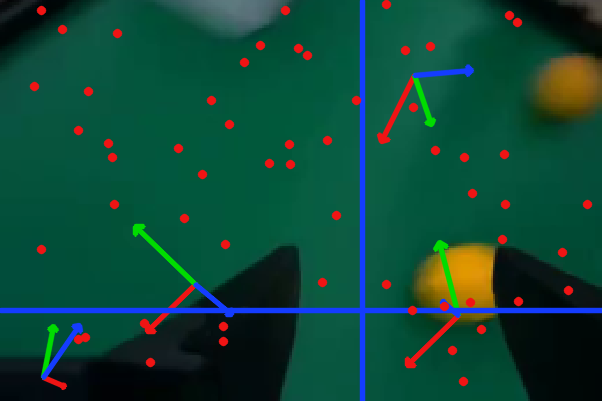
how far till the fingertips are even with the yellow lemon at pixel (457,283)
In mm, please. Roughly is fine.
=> 161
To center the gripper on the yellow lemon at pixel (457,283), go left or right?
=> right
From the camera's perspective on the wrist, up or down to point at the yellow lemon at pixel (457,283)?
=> down
